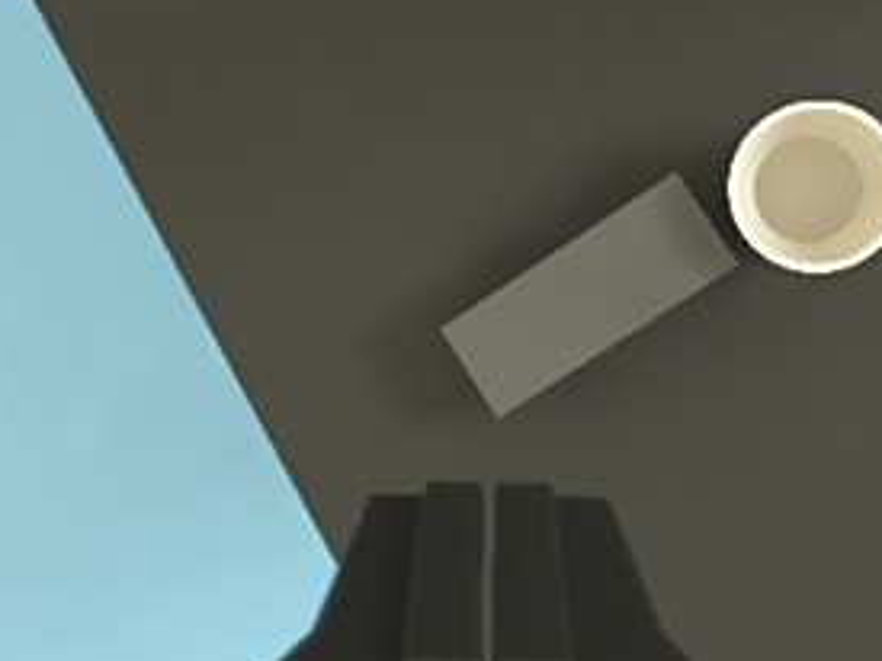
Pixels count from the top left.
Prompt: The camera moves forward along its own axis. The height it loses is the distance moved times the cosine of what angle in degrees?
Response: 15 degrees.

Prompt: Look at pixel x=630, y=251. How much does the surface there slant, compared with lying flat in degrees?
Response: 0 degrees.

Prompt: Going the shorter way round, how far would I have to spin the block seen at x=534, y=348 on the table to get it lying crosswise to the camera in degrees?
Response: 34 degrees.

